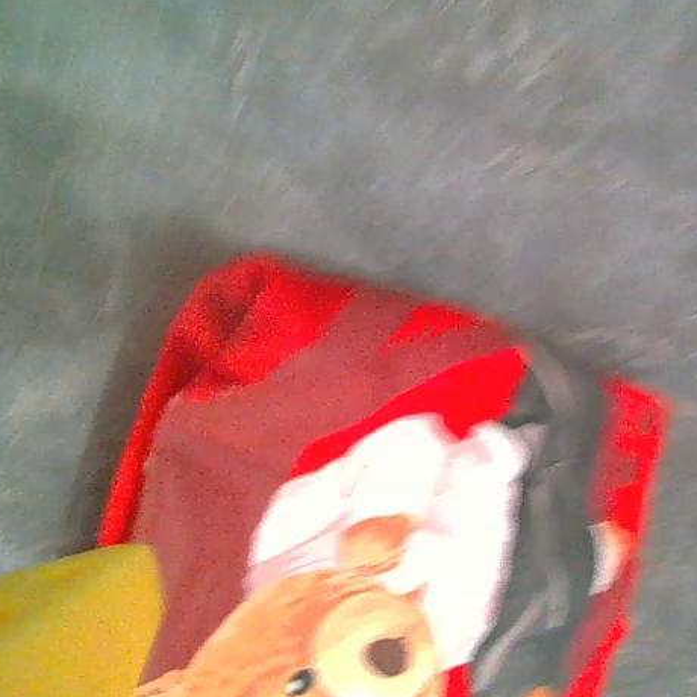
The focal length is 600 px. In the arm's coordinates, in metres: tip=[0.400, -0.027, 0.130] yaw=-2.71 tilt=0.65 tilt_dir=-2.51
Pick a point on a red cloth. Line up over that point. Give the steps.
Red cloth: at (252, 317)
Spot straight below the gripper: (248, 389)
Offset right in the picture ≈ 0.005 m
Offset up in the picture ≈ 0.019 m
Picture right, in the arm's axes = (cos(yaw), sin(yaw)) = (cos(-2.71), sin(-2.71)) = (-0.908, -0.418)
Picture up, in the arm's axes = (-sin(yaw), cos(yaw)) = (0.418, -0.908)
Move = offset right × picture right + offset up × picture up = 0.005 × (-0.908, -0.418) + 0.019 × (0.418, -0.908) = (0.003, -0.019) m
New position = tip + move = (0.400, -0.027) + (0.003, -0.019) = (0.403, -0.046) m
Length of the move = √(0.003² + (-0.019)²) = 0.019 m
Lined up already (within 0.02 m)? 0.019 < 0.02, so yes
